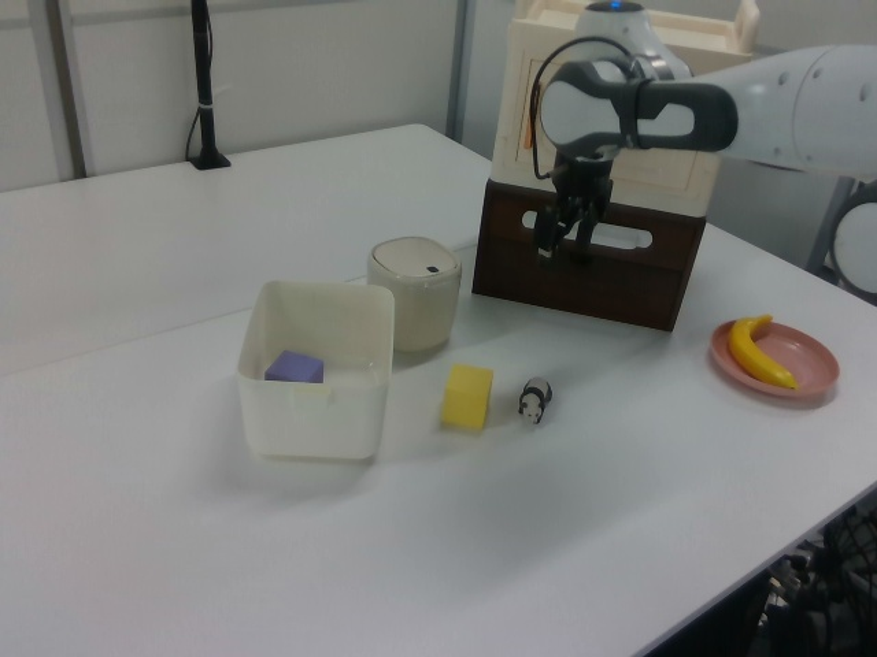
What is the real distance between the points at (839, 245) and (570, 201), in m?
0.491
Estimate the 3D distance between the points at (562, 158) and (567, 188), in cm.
4.0
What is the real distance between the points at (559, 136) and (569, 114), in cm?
3.0
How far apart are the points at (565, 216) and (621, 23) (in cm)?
26.3
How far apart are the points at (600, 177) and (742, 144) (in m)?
0.324
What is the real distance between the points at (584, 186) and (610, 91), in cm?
24.2
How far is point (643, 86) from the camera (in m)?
0.809
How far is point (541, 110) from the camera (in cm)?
92.2
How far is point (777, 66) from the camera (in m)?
0.730
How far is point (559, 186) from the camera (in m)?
1.091
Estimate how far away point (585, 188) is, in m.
1.075
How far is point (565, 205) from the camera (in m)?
1.096
